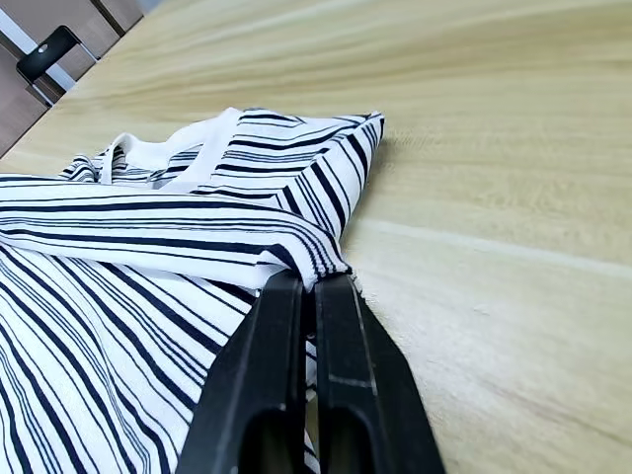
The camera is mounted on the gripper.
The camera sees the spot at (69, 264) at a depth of 0.184 m.
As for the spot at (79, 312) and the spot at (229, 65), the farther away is the spot at (229, 65).
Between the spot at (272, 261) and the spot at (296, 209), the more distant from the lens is the spot at (296, 209).
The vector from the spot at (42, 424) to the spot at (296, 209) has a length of 0.150 m.
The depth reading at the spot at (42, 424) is 0.133 m.
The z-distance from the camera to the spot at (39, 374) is 0.149 m.
